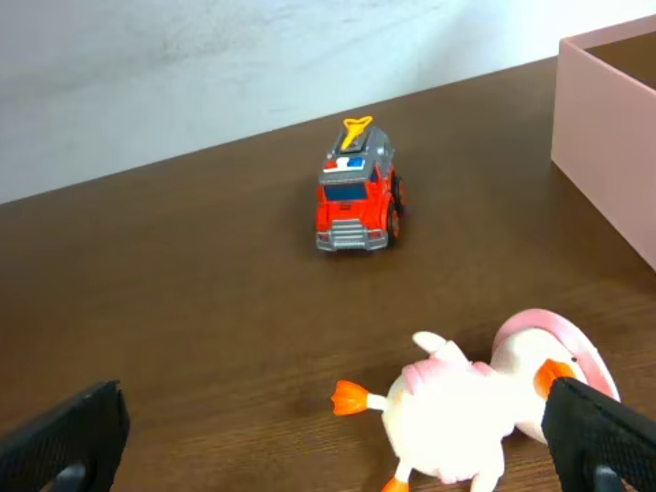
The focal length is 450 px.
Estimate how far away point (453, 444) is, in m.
0.19
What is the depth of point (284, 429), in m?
0.25
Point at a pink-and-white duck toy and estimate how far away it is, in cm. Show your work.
Location: (474, 403)
Endpoints: (394, 450), (581, 331)
Span in pixels = sqrt((581 - 394)^2 + (450 - 331)^2) = 222 px
Actual span ≈ 10.2 cm
Depth = focal length * actual span / span in pixels = 450 * 10.2 / 222 = 20.7 cm
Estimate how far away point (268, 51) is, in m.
0.54
